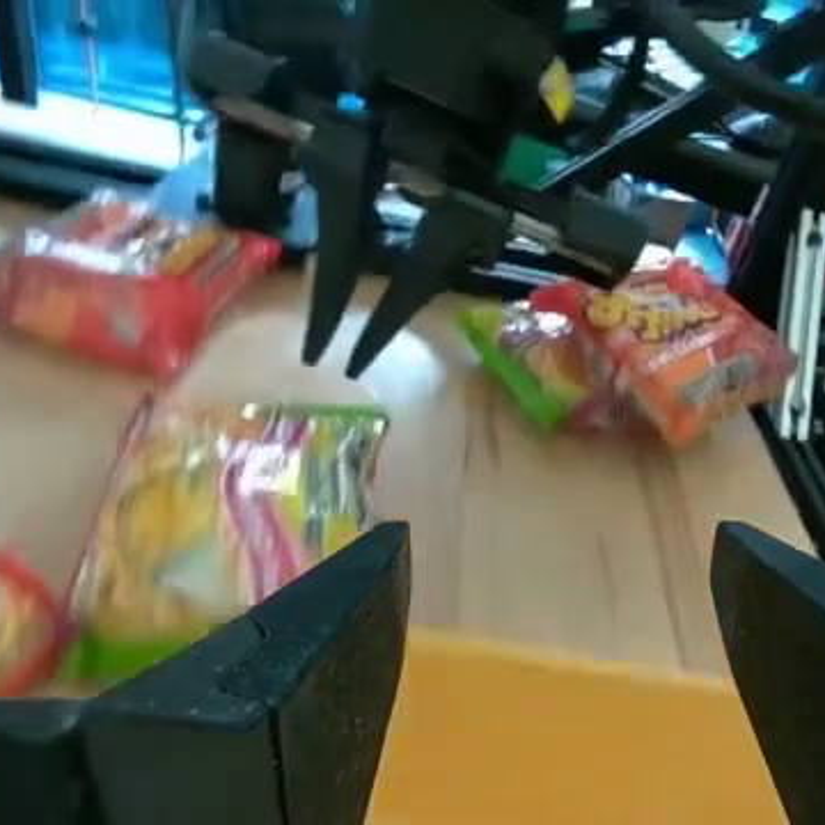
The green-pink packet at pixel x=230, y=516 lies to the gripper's left.
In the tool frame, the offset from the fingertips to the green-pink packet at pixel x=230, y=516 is 0.103 m left, 0.067 m down and 0.139 m forward.
